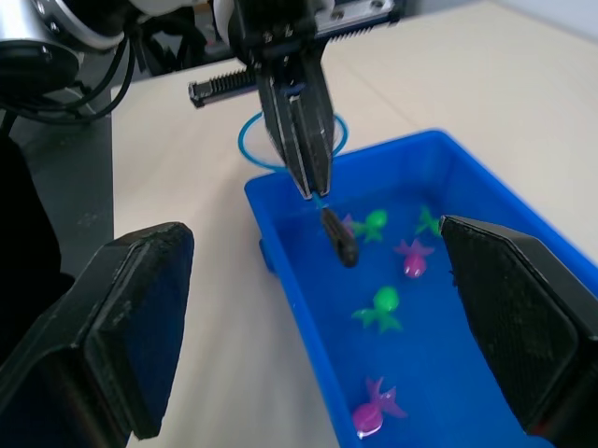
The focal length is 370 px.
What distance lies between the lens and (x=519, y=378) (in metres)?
0.07

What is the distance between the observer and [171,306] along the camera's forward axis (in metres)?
0.08

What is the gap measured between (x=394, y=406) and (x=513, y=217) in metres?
0.16

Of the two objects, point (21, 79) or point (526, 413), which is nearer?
point (526, 413)

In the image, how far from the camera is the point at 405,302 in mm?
277

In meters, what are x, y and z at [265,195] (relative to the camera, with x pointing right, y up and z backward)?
(-0.028, 0.022, -0.308)

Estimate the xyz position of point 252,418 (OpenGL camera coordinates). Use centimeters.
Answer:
(-3.0, -13.0, -23.8)

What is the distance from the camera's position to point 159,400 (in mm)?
69

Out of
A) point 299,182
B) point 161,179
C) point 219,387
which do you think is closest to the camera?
point 299,182

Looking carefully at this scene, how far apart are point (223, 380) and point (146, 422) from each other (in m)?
0.21

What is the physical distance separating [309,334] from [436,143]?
8.56 inches

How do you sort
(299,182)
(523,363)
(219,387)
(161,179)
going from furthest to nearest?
(161,179), (219,387), (299,182), (523,363)

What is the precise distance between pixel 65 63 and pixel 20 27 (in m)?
0.03

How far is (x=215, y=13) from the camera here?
0.20 meters

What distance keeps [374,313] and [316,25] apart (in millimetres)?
195

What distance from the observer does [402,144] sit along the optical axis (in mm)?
322

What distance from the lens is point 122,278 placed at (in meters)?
0.06

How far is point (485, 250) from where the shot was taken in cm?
7.8

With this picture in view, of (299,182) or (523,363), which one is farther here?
(299,182)

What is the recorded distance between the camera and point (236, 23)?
0.18 metres

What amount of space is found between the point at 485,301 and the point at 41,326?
0.274 feet

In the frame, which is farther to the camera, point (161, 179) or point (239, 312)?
point (161, 179)

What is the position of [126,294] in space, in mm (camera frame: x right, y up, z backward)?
(-29, -12, -61)
